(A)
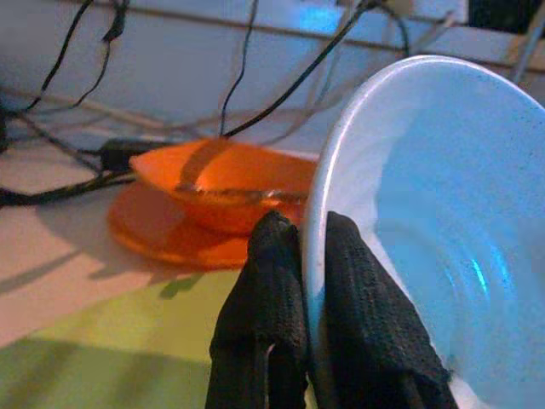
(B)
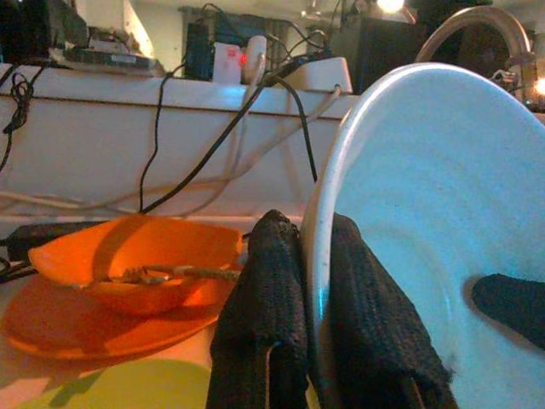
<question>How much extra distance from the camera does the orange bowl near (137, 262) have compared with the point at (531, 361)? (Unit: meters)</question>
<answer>0.268</answer>
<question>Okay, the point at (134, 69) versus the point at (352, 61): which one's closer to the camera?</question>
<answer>point at (134, 69)</answer>
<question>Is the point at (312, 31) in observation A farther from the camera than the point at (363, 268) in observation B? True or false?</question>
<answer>True.</answer>
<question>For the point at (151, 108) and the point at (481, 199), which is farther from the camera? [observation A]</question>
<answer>point at (151, 108)</answer>
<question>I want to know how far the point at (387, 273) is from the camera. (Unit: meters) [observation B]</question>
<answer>0.068</answer>
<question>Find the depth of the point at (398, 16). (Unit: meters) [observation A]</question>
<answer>0.428</answer>
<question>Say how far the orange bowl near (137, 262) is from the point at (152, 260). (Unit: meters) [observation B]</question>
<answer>0.016</answer>
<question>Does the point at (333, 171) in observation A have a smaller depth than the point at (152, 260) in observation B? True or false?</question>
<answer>True.</answer>
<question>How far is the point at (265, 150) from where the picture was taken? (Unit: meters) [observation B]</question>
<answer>0.510</answer>
